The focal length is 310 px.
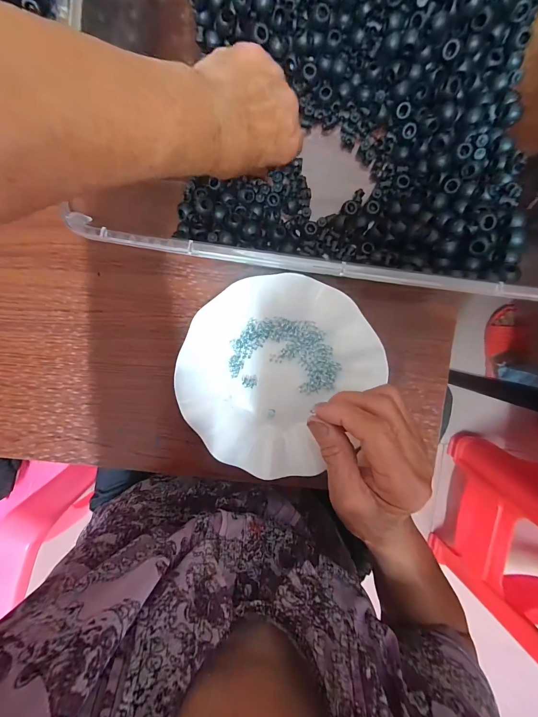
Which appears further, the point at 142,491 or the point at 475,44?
the point at 142,491

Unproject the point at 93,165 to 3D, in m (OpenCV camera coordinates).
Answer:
(-0.072, -0.079, 0.128)

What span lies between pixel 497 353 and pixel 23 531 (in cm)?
99.6

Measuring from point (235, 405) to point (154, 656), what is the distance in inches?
7.07

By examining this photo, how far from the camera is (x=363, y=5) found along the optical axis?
244mm

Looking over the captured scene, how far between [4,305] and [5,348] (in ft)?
0.144

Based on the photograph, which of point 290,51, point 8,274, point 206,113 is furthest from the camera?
point 8,274

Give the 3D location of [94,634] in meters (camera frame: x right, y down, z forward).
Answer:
(-0.078, 0.124, 0.140)

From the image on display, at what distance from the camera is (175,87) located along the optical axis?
15.3 centimetres

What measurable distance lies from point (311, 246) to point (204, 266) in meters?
0.103

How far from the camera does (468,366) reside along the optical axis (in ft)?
2.661

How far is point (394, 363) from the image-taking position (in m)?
0.315

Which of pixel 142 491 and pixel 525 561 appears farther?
pixel 525 561

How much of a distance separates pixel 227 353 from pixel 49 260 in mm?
196

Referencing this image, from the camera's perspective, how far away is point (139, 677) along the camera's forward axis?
15.3cm

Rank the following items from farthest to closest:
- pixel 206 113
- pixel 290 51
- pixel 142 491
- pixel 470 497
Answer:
pixel 470 497, pixel 142 491, pixel 290 51, pixel 206 113

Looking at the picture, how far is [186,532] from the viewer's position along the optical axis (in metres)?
0.225

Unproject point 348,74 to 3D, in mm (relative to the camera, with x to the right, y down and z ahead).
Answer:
(69, -247, 270)

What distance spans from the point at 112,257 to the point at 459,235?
306 mm

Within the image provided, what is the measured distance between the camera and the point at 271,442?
0.981 ft

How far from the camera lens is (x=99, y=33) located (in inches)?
9.82

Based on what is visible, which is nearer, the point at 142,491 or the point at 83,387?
the point at 83,387

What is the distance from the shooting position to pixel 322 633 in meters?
0.207
